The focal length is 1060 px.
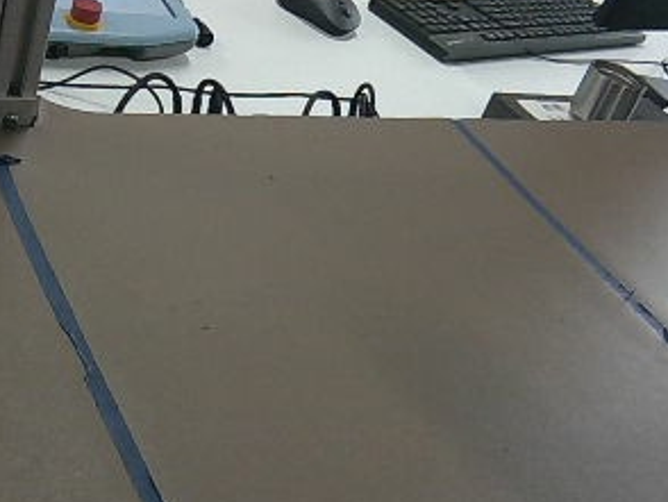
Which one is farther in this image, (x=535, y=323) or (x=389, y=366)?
(x=535, y=323)

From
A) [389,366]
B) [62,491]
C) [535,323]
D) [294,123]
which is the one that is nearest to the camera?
[62,491]

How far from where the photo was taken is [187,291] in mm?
584

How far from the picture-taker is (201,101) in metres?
0.884

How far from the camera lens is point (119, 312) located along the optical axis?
0.550 m

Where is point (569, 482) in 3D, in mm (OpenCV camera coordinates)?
(122, 121, 568)

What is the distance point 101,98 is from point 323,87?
0.886 feet

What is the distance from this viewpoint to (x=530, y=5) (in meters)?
1.452

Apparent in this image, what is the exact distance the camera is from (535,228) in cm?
77.7

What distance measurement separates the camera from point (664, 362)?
2.270 ft

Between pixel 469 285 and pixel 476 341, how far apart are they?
0.189ft

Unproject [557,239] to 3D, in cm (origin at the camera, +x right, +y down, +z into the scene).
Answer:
(15.9, -0.8, 77.5)

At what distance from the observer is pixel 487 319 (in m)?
0.664

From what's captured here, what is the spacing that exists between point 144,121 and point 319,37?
0.516m

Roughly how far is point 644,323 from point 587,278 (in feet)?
0.159

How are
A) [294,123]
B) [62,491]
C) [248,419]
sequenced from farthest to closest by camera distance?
[294,123]
[248,419]
[62,491]

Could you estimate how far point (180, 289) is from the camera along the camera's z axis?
0.584m

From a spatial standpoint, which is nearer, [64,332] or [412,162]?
[64,332]

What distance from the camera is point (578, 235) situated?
0.792 m

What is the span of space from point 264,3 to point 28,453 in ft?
2.800

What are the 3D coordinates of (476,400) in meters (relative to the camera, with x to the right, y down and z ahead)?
(0.078, 0.083, 0.595)

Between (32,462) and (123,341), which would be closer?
(32,462)

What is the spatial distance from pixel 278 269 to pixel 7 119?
0.191 m
